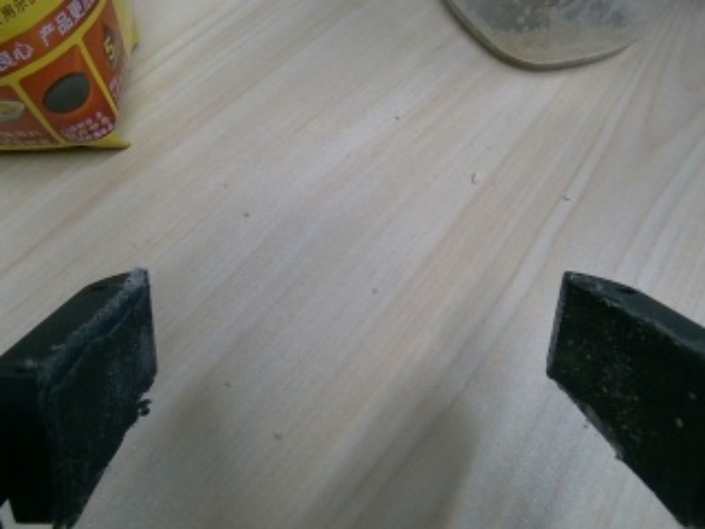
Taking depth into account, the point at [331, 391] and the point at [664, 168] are 5 inches apart.
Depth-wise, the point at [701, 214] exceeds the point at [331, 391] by 2 inches.
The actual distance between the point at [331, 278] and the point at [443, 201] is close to 2 inches.
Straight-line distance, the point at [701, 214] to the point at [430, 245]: 4 inches.
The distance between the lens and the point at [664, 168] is 7 inches.
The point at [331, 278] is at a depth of 5 inches.
